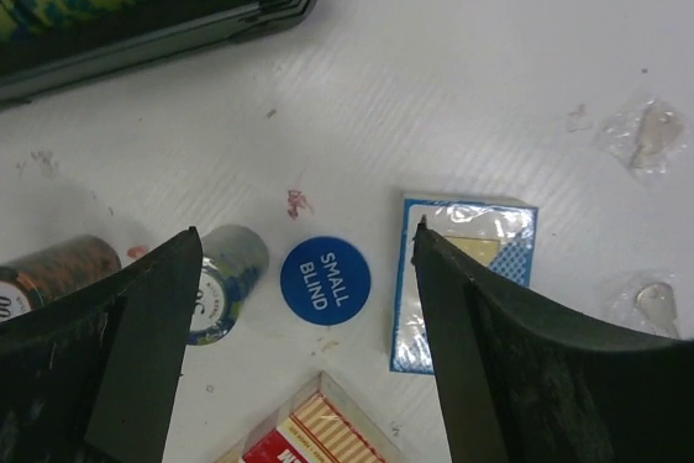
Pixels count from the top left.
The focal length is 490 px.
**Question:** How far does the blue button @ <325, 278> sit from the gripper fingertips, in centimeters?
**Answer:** 11.9

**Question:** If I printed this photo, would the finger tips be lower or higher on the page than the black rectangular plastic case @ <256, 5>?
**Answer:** lower

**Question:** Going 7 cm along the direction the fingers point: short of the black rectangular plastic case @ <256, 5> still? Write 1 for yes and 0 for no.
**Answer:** 1

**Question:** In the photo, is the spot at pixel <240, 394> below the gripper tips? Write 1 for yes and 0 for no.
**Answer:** 1

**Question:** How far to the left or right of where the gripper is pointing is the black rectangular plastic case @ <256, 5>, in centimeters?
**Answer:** left 2.3

